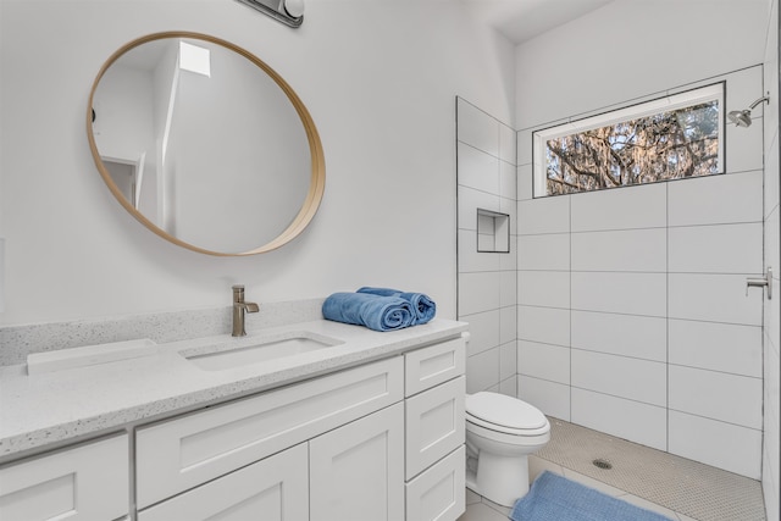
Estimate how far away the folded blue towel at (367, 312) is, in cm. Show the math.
Endpoints: (321, 308), (414, 318)
Actual size: about 34.5 cm
Size in the image = sqrt((414 - 321)^2 + (318 - 308)^2) = 94 px
Focal length: about 380 px
Depth = focal length * actual size / size in the image = 380 * 34.5 / 94 = 139.5 cm
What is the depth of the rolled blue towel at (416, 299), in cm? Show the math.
Endpoints: (363, 286), (426, 323)
Actual size: about 28.7 cm
Size in the image = sqrt((426 - 363)^2 + (323 - 286)^2) = 73 px
Depth = focal length * actual size / size in the image = 380 * 28.7 / 73 = 149.4 cm
